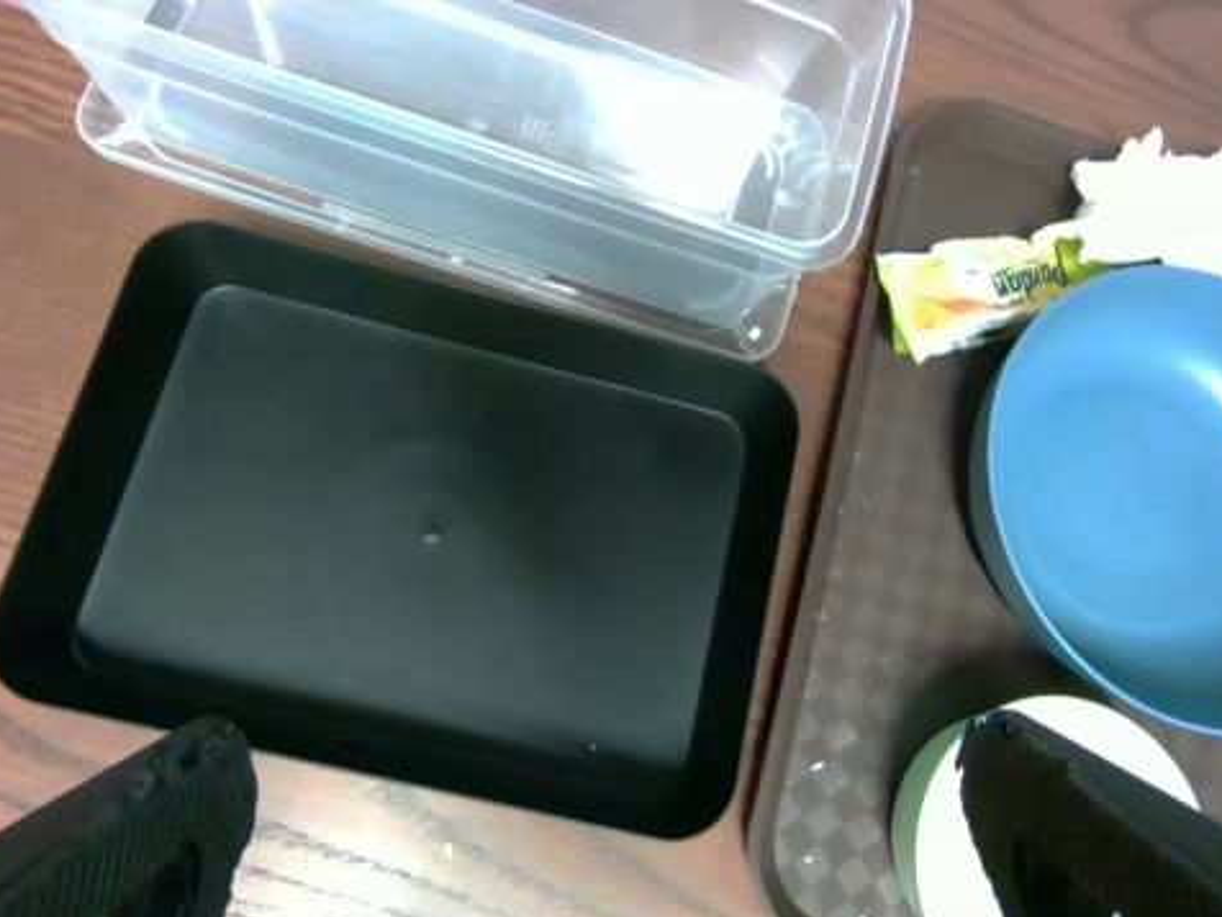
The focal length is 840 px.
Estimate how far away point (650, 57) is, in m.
0.401
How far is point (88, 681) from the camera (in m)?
0.314
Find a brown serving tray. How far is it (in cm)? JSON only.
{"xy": [912, 653], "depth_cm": 36.3}
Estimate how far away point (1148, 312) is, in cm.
38.3
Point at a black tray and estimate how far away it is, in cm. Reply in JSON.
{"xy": [399, 543], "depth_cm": 34.3}
